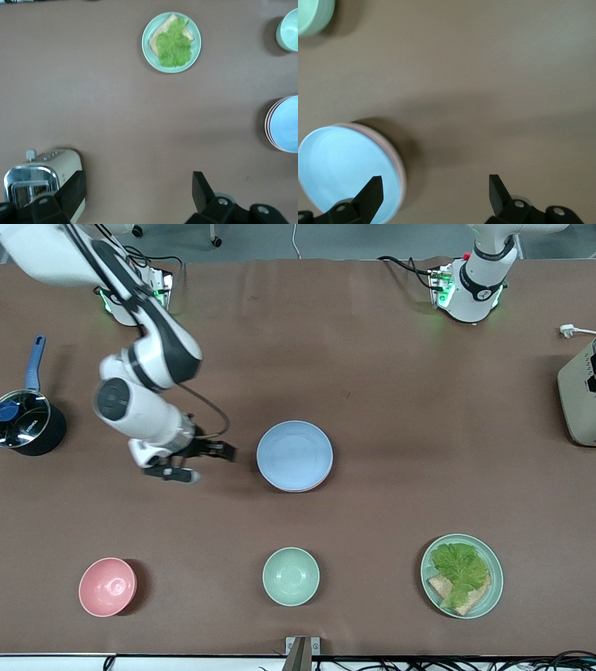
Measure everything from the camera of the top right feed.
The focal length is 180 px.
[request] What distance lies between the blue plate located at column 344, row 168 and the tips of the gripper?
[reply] 24.8 cm
